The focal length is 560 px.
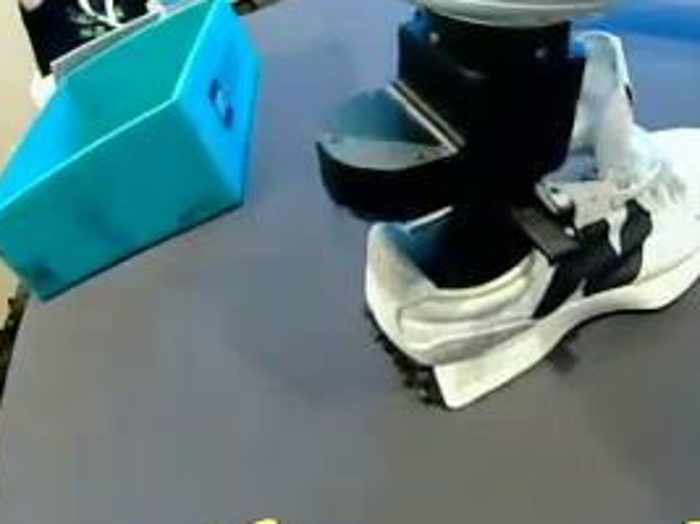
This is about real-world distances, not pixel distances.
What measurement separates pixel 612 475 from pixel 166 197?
1.573 feet

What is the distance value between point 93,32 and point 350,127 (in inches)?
75.68

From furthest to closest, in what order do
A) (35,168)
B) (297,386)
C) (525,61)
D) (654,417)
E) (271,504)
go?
(35,168) → (297,386) → (271,504) → (654,417) → (525,61)

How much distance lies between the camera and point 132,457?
412mm

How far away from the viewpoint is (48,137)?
0.721 metres

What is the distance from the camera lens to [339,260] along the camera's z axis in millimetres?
465

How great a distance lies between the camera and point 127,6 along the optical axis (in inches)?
70.55

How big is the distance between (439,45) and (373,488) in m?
0.253

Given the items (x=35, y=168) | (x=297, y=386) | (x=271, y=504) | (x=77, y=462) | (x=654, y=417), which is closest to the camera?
(x=654, y=417)

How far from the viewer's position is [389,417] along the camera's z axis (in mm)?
351

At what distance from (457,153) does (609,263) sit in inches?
5.80

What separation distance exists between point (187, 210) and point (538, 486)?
0.438 metres

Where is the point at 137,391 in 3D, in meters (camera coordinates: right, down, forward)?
(-0.192, 0.107, 0.457)

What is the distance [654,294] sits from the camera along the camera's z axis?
0.318 meters

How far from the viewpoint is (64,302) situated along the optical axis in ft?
1.975

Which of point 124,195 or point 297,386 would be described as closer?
point 297,386

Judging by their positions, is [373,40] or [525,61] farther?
[373,40]

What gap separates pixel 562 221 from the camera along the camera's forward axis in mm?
246

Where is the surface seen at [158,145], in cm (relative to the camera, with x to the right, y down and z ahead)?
(-18.9, -11.3, 50.9)

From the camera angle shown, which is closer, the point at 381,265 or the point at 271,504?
the point at 381,265

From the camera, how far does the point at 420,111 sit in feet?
0.776

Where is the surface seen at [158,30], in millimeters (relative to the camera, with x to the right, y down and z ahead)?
(-309, -354, 769)

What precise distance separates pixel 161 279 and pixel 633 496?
46.7 cm
